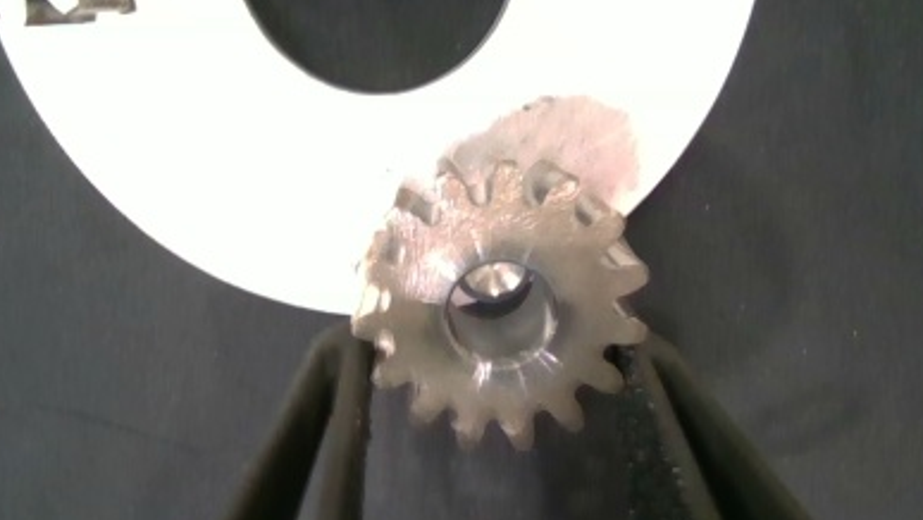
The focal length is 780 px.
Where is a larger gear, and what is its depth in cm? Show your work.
Pixel: (528, 237)
Edge pixels: (449, 408), (566, 176)
Apparent size = √((566 − 449)² + (408 − 176)²) = 260 px
True size ≈ 3.9 cm
Distance from the camera = focal length × true size ÷ apparent size = 780 × 3.9 ÷ 260 = 11.7 cm
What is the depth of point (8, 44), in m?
0.140
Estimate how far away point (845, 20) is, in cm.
15.2
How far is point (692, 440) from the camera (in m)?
0.102
